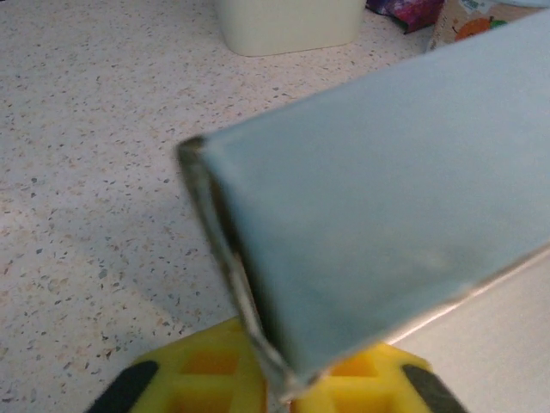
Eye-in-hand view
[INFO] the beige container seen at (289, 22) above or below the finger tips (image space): above
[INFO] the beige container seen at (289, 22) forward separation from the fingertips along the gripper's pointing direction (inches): 8.9
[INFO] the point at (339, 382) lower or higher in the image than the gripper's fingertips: lower
